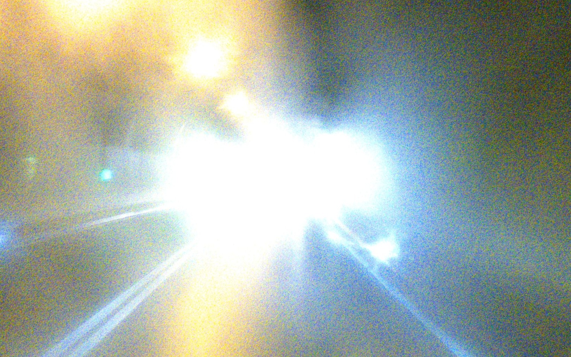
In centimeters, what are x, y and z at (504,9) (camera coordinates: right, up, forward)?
(311, 228, 863)

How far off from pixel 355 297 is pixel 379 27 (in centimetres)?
865

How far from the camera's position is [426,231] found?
1372cm

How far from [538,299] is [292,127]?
42.0 m

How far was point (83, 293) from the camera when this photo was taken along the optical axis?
786 centimetres

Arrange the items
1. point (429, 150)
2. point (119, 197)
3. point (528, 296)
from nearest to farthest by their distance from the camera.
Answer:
1. point (528, 296)
2. point (429, 150)
3. point (119, 197)

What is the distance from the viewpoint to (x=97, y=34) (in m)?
15.6

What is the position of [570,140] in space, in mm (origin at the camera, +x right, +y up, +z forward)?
(3385, 425, 7237)

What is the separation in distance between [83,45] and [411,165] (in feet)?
29.8

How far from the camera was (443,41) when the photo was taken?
452 inches

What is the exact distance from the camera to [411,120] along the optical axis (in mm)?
15683

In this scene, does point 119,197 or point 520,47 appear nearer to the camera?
point 520,47

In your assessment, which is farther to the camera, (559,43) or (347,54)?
(347,54)

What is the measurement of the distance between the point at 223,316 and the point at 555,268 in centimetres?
397

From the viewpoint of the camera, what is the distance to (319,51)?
58.9 ft

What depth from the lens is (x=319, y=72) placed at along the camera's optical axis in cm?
2146

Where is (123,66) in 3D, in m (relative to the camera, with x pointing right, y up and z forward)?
(-5.29, 3.49, 19.76)

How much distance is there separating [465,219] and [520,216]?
2408 mm

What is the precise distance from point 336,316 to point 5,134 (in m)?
11.9

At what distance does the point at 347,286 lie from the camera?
848 centimetres

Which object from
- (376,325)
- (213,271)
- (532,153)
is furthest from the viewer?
(213,271)

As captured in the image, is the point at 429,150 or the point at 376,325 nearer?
the point at 376,325

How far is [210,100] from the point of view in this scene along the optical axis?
2940 cm
